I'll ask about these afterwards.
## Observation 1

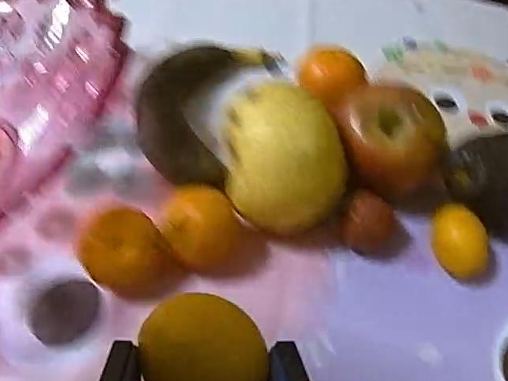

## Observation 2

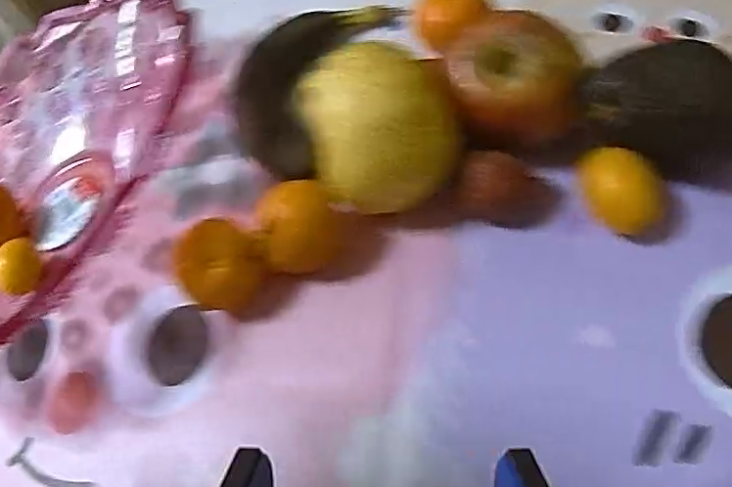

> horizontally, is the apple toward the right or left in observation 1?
Right
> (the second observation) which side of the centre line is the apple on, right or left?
Right
